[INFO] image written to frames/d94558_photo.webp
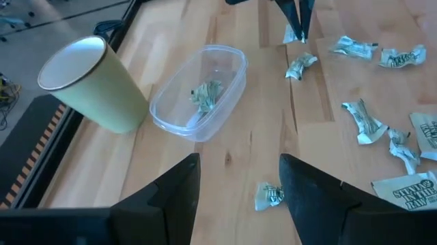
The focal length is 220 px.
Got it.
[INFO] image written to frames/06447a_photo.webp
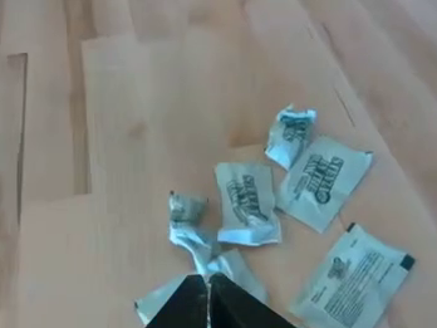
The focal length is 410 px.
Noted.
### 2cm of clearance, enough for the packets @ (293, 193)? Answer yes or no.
No

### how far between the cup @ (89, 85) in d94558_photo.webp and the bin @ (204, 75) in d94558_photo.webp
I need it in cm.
16.6cm

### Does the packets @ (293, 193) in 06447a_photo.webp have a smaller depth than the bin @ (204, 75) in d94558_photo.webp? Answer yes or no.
Yes

